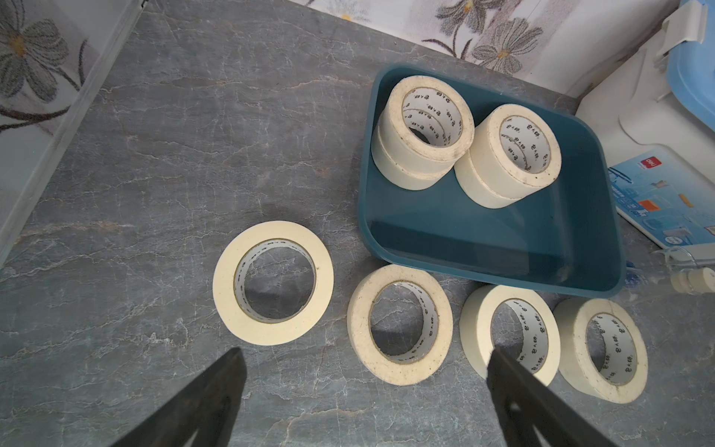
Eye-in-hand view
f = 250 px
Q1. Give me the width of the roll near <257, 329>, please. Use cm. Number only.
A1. 11.6

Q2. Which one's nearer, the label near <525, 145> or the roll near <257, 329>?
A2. roll

